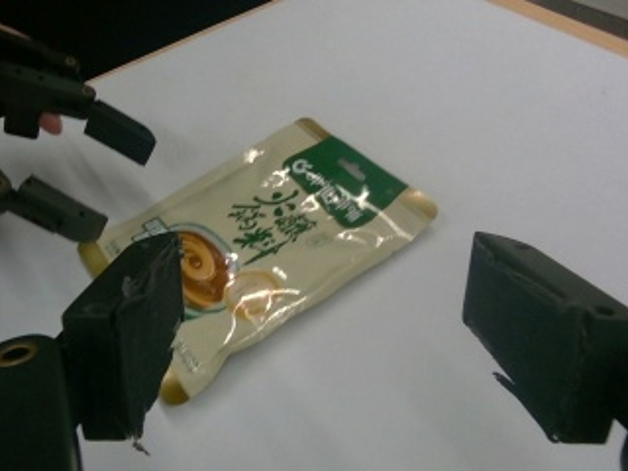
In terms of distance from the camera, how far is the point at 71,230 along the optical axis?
20.3 centimetres

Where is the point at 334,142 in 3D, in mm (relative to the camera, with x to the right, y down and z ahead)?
(14, -65, 300)

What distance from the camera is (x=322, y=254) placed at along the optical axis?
0.799 feet

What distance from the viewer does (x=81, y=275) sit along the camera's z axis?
0.248 metres

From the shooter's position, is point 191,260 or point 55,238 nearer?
point 191,260

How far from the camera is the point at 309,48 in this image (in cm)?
38.0

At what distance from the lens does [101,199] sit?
0.281 meters

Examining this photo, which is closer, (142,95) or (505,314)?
(505,314)

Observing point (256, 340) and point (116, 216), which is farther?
point (116, 216)

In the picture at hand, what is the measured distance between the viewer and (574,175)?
289 millimetres

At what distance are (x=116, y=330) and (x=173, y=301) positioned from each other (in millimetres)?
24

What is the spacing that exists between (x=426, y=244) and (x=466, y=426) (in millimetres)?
101

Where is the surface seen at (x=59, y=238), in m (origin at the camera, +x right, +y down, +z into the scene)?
(-0.163, 0.002, 0.263)

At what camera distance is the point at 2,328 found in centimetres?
22.8

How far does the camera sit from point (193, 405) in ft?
0.675

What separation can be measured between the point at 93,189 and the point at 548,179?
306 millimetres

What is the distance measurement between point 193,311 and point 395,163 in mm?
167

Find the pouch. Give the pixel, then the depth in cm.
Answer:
(285, 236), 25.0 cm
